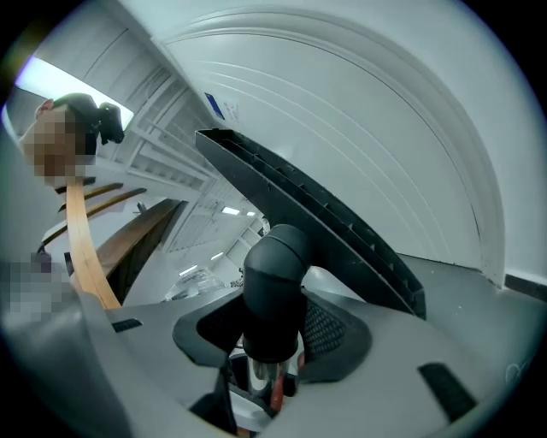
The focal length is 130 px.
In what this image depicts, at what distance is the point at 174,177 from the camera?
181.3 centimetres

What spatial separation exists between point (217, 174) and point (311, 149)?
221.2 cm

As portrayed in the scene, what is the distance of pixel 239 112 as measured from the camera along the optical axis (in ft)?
2.302

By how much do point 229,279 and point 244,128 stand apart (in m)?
5.075

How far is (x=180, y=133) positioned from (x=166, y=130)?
0.711 ft

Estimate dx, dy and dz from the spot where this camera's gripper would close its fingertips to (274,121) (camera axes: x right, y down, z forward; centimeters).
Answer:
(1.3, -56.3, 46.1)

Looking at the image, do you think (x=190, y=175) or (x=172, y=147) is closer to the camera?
(x=172, y=147)

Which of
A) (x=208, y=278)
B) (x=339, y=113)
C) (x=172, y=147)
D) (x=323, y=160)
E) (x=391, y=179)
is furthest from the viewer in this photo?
(x=172, y=147)

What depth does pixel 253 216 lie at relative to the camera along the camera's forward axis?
4915 mm

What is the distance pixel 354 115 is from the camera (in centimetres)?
27.4

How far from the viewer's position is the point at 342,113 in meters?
0.297

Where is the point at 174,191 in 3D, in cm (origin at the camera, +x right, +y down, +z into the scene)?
(-157.2, -46.6, 174.1)

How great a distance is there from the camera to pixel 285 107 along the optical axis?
435mm

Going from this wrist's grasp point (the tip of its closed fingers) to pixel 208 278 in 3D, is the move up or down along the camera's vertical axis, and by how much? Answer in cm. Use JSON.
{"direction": "down", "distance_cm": 51.0}

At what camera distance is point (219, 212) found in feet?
11.372

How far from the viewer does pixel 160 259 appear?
2105mm

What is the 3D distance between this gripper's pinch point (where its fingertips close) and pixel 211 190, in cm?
282.9

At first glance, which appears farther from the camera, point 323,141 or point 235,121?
point 235,121

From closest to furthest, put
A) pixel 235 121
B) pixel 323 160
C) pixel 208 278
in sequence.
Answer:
pixel 323 160 → pixel 235 121 → pixel 208 278

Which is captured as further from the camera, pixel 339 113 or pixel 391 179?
pixel 391 179

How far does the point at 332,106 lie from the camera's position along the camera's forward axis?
299 millimetres

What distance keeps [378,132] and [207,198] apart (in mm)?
3007

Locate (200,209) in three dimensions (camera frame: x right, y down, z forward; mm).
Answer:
(-1667, -257, 2714)

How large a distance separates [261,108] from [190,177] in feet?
7.151

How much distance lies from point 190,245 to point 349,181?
13.149 feet

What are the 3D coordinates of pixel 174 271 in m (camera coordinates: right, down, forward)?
(-2.071, 1.074, 2.221)

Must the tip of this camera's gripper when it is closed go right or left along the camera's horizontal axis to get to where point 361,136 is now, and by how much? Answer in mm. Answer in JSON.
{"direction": "right", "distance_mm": 284}
